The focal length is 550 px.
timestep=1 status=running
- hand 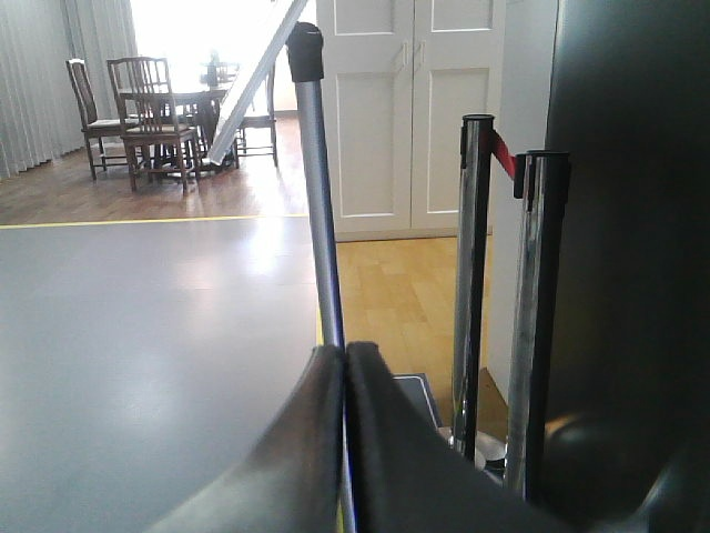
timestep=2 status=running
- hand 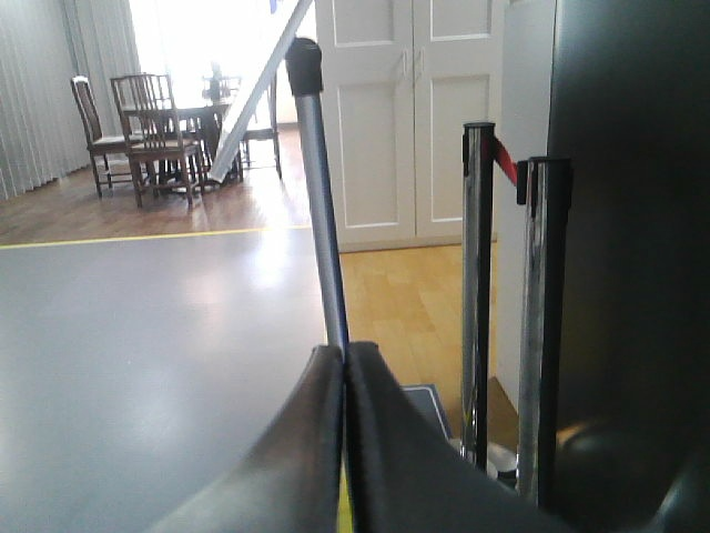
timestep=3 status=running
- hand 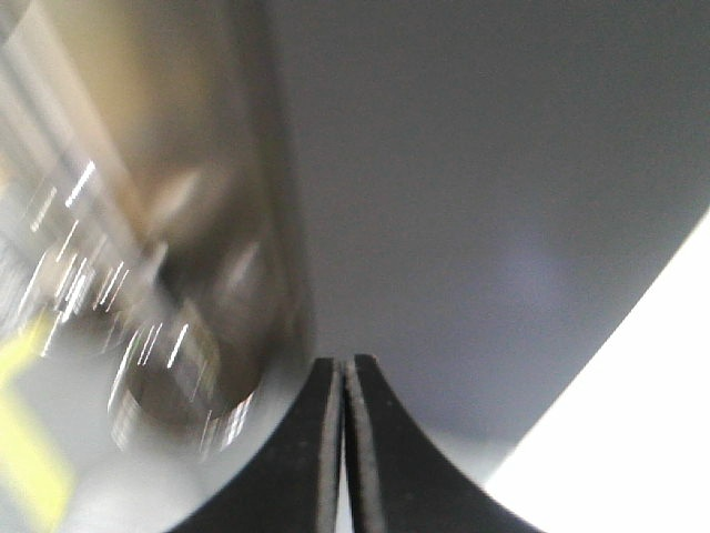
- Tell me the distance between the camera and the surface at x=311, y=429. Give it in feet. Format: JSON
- {"result_ft": 0.3}
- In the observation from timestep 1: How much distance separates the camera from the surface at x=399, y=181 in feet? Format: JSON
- {"result_ft": 8.4}
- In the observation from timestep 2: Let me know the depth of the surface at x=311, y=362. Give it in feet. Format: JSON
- {"result_ft": 0.4}
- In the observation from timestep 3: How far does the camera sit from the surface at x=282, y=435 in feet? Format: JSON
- {"result_ft": 0.3}
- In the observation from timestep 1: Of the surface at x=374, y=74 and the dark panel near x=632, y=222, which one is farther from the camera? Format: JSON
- {"result": "surface at x=374, y=74"}
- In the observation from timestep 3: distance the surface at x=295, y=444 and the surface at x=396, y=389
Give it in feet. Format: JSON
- {"result_ft": 3.7}
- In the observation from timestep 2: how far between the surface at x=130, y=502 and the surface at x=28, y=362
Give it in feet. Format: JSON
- {"result_ft": 3.3}
